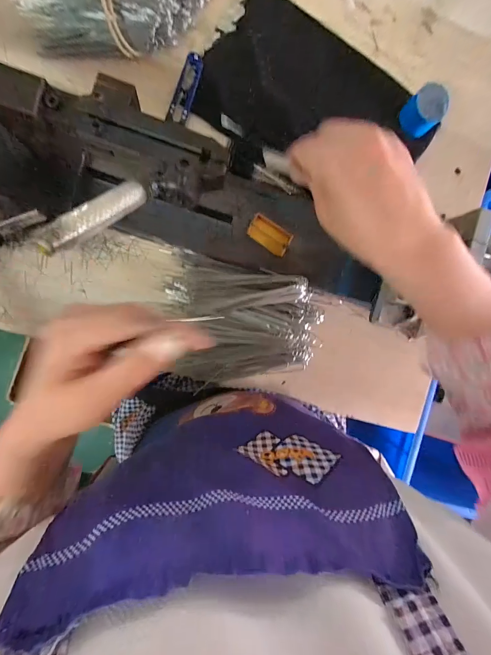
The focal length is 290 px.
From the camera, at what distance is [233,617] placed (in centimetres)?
13.4

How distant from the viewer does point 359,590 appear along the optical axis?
0.15 m

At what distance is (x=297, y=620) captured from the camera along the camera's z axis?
0.13 metres

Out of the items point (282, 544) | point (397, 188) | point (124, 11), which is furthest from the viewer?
point (124, 11)

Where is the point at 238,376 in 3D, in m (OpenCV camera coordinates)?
(-0.010, 0.067, 0.400)

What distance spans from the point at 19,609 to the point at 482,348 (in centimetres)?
31.5

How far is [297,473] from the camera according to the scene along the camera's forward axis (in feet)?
0.71

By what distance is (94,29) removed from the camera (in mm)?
350

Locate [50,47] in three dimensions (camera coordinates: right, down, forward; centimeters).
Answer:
(-23.1, -33.1, 34.5)

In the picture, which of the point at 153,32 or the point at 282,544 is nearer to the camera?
the point at 282,544

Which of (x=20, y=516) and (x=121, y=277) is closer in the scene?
(x=20, y=516)

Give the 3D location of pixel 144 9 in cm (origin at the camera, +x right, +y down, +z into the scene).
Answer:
(-11.7, -37.1, 34.1)

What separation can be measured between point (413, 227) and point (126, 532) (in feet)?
0.84

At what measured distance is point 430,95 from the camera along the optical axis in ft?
1.25

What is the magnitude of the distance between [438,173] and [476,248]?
10.47 inches

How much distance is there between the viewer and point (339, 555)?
0.529 ft

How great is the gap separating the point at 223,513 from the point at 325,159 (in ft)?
0.78

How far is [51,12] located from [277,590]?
576 millimetres

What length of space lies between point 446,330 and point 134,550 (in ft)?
0.83

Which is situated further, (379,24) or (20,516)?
(379,24)

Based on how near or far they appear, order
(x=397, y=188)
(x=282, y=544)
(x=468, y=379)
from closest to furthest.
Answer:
(x=282, y=544) < (x=397, y=188) < (x=468, y=379)

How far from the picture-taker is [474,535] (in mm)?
182

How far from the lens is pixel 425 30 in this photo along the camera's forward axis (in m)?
0.43
